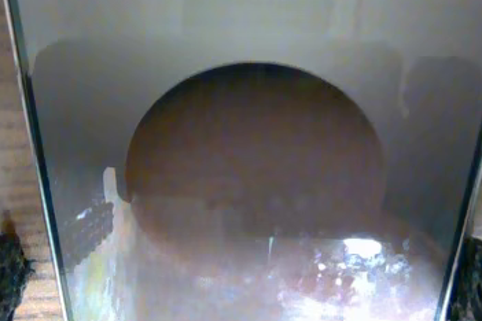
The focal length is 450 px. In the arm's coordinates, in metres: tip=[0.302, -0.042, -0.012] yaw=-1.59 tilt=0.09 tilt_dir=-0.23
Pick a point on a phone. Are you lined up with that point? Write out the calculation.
Phone: pixel (265, 7)
Going straight down, the gripper lands at: (232, 264)
Error right in the image ~ 0.005 m
Error up in the image ~ 0.056 m
Image right, in the arm's axes = (cos(yaw), sin(yaw)) = (cos(-1.59), sin(-1.59)) = (-0.019, -1.000)
Image up, in the arm's axes = (-sin(yaw), cos(yaw)) = (1.000, -0.019)
Move = error right * image right + error up * image up = 0.005 * (-0.019, -1.000) + 0.056 * (1.000, -0.019) = (0.056, -0.006) m
Goal = tip + move = (0.302, -0.042) + (0.056, -0.006) = (0.358, -0.048) m
Length of the move = sqrt(0.056**2 + (-0.006)**2) = 0.056 m
Lined up (within 0.02 m)? 0.056 >= 0.02, so no
